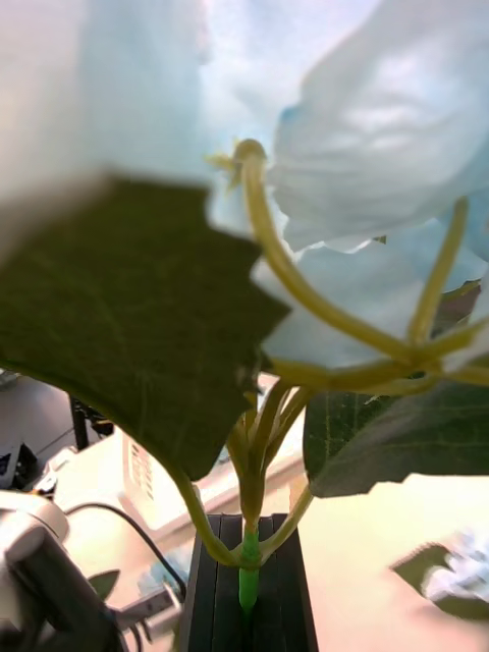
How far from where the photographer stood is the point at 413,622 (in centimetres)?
42.4

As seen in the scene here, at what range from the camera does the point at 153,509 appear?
28.30 inches

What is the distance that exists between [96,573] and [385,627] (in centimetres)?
45.8

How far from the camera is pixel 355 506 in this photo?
0.573 metres

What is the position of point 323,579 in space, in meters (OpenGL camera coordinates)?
(0.106, -0.318, -0.501)

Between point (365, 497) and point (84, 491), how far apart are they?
1.976 ft

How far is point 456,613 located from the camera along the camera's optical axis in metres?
0.414

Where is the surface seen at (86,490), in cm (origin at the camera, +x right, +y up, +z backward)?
(-33.1, -35.3, -86.0)

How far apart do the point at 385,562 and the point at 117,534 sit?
0.462 meters

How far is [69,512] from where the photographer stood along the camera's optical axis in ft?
2.675

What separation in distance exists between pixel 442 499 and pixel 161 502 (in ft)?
1.524

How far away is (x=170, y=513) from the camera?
0.684 meters

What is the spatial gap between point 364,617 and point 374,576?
0.160 ft

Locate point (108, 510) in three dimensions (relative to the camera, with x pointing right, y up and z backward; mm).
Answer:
(-255, -358, -774)

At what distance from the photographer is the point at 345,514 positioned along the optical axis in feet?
1.862

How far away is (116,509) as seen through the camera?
2.504 ft

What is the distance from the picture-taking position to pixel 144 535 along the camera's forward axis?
0.677 metres

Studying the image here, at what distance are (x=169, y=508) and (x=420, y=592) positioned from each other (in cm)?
41.2
